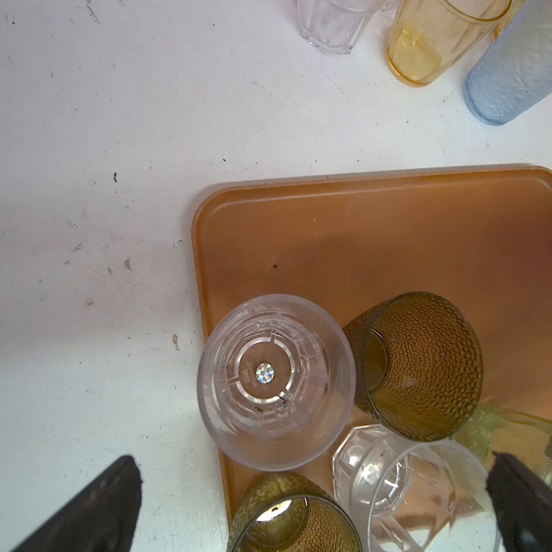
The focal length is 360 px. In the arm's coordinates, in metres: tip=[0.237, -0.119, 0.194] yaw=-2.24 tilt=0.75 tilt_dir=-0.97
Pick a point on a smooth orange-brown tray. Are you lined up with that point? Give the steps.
Smooth orange-brown tray: at (470, 235)
Where the gripper would land, going straight down: (245, 412)
Gap right in the image ~ 0.208 m
Gap up in the image ~ 0.143 m
Image right, in the arm's axes = (cos(yaw), sin(yaw)) = (cos(-2.24), sin(-2.24)) = (-0.620, -0.784)
Image up, in the arm's axes = (-sin(yaw), cos(yaw)) = (0.784, -0.620)
Move = gap right * image right + gap up * image up = 0.208 * (-0.620, -0.784) + 0.143 * (0.784, -0.620) = (-0.017, -0.252) m
Goal = tip + move = (0.237, -0.119) + (-0.017, -0.252) = (0.220, -0.371) m
Length of the move = sqrt((-0.017)**2 + (-0.252)**2) = 0.253 m
Lined up (within 0.02 m)? 0.253 >= 0.02, so no
